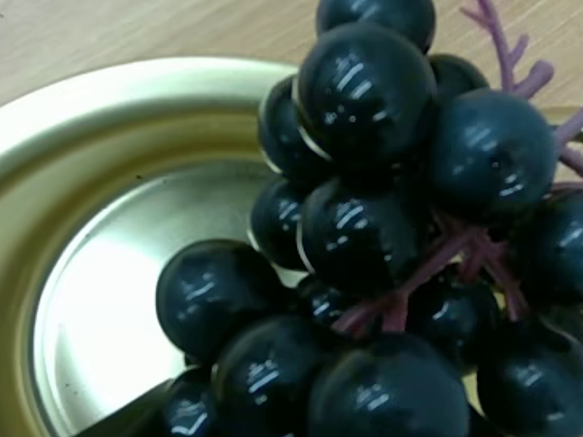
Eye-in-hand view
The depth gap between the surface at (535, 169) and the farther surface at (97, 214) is 107 mm.
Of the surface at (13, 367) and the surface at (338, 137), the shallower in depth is the surface at (338, 137).
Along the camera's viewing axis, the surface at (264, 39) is 197 mm out.
